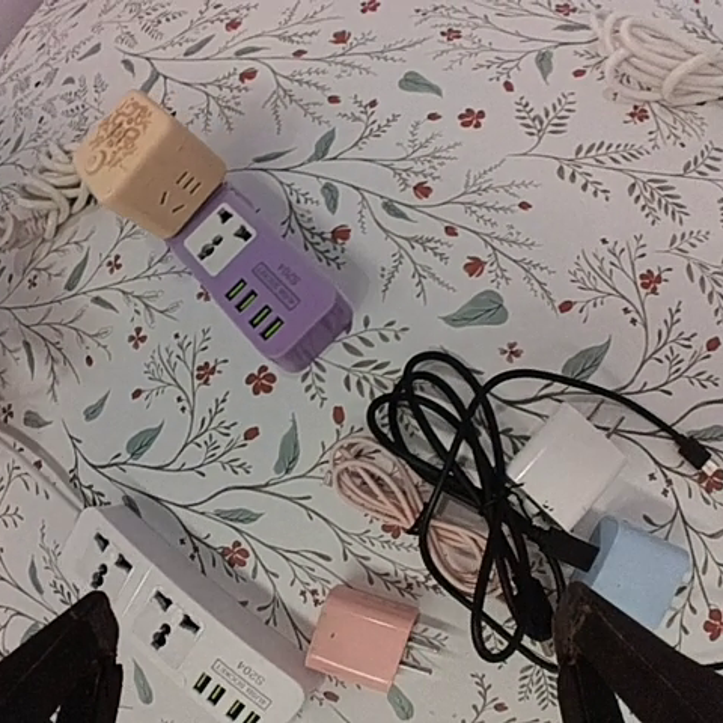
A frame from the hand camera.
Suppose the tan cube adapter slid a tiny bit left within the picture. Would its on-screen distance from the purple power strip grow?
(1) yes
(2) no
1
To push the tan cube adapter away from the gripper, which side of it should your hand go on, left or right, as seen from the camera?
(1) left
(2) right
2
